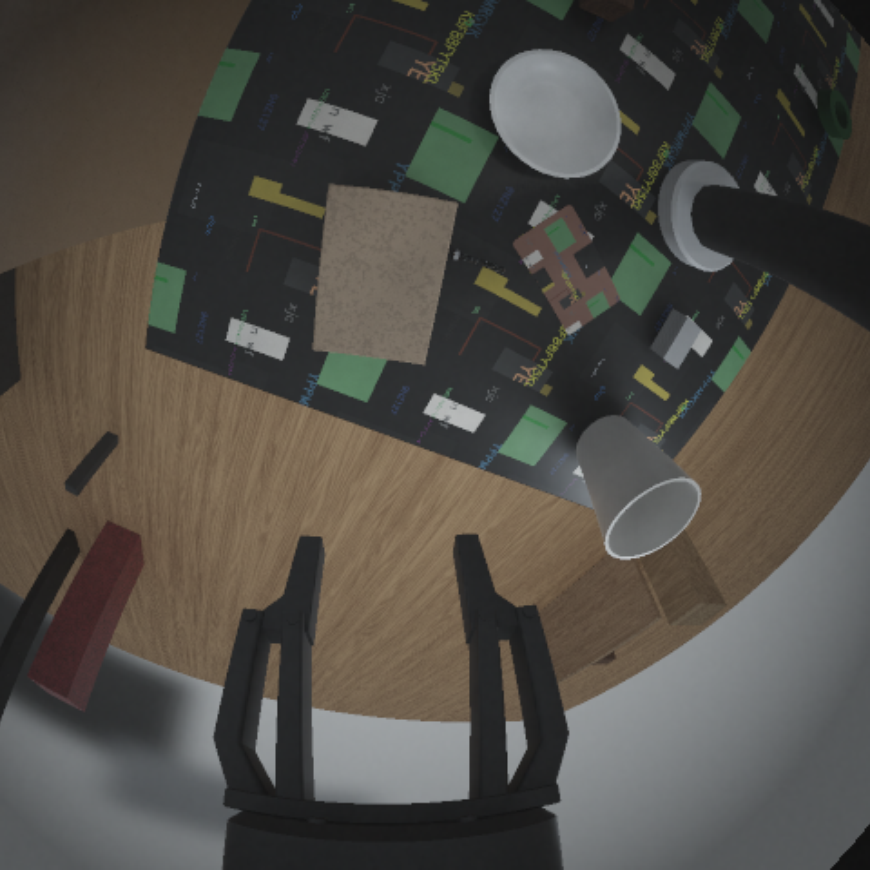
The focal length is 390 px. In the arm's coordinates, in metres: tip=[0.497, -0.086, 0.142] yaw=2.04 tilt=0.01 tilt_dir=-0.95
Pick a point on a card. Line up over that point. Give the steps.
Card: pixel (568, 269)
Going straight down, the gripper lands at: (389, 364)
Gap right in the image: about 0.130 m
Gap up in the image: about 0.081 m
Image right, in the arm's axes = (cos(yaw), sin(yaw)) = (cos(2.04), sin(2.04)) = (-0.452, 0.892)
Image up, in the arm's axes = (-sin(yaw), cos(yaw)) = (-0.892, -0.452)
Move = gap right * image right + gap up * image up = 0.130 * (-0.452, 0.892) + 0.081 * (-0.892, -0.452) = (-0.131, 0.079) m
Target = tip + move = (0.497, -0.086) + (-0.131, 0.079) = (0.366, -0.007) m
Length of the move = sqrt((-0.131)^2 + 0.079^2) = 0.153 m
Lined up to begin with (within 0.02 m)? 0.153 >= 0.02, so no
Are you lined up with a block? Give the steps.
Block: pixel (675, 338)
Going straight down, the gripper lands at: (389, 364)
Gap right in the image: about 0.230 m
Gap up in the image: about 0.044 m
Image right, in the arm's axes = (cos(yaw), sin(yaw)) = (cos(2.04), sin(2.04)) = (-0.452, 0.892)
Image up, in the arm's axes = (-sin(yaw), cos(yaw)) = (-0.892, -0.452)
Move = gap right * image right + gap up * image up = 0.230 * (-0.452, 0.892) + 0.044 * (-0.892, -0.452) = (-0.143, 0.185) m
Target = tip + move = (0.497, -0.086) + (-0.143, 0.185) = (0.354, 0.099) m
Length of the move = sqrt((-0.143)^2 + 0.185^2) = 0.234 m
Lined up (within 0.02 m)? 0.234 >= 0.02, so no
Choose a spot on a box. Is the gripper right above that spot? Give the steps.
Box: pixel (381, 272)
Going straight down, the gripper lands at: (389, 364)
Gap right in the image: about -0.003 m
Gap up in the image: about 0.085 m
Image right, in the arm's axes = (cos(yaw), sin(yaw)) = (cos(2.04), sin(2.04)) = (-0.452, 0.892)
Image up, in the arm's axes = (-sin(yaw), cos(yaw)) = (-0.892, -0.452)
Move = gap right * image right + gap up * image up = -0.003 * (-0.452, 0.892) + 0.085 * (-0.892, -0.452) = (-0.074, -0.041) m
Target = tip + move = (0.497, -0.086) + (-0.074, -0.041) = (0.423, -0.127) m
Length of the move = sqrt((-0.074)^2 + (-0.041)^2) = 0.085 m
Lined up (within 0.02 m)? 0.085 >= 0.02, so no
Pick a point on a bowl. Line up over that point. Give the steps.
Bowl: pixel (555, 113)
Going straight down, the gripper lands at: (389, 364)
Gap right in the image: about 0.110 m
Gap up in the image: about 0.193 m
Image right, in the arm's axes = (cos(yaw), sin(yaw)) = (cos(2.04), sin(2.04)) = (-0.452, 0.892)
Image up, in the arm's axes = (-sin(yaw), cos(yaw)) = (-0.892, -0.452)
Move = gap right * image right + gap up * image up = 0.110 * (-0.452, 0.892) + 0.193 * (-0.892, -0.452) = (-0.222, 0.011) m
Target = tip + move = (0.497, -0.086) + (-0.222, 0.011) = (0.275, -0.075) m
Length of the move = sqrt((-0.222)^2 + 0.011^2) = 0.222 m
Lined up to begin with (within 0.02 m)? 0.222 >= 0.02, so no
